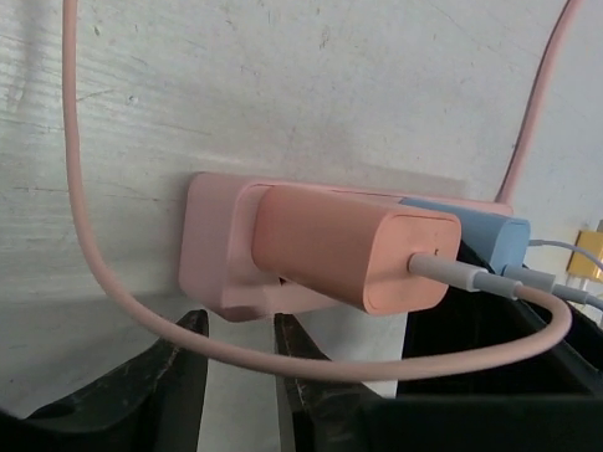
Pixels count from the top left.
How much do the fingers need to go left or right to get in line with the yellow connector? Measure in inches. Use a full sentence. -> Lining my fingers up with the yellow connector takes a sideways move of 12.6 inches right.
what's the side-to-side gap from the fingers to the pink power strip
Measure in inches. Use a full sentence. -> I need to move sideways to line up with the pink power strip, and the move is 0.2 inches left.
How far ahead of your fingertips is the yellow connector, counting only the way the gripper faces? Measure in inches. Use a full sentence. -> In the gripper's forward direction, the gap from the tips to the yellow connector measures 8.8 inches.
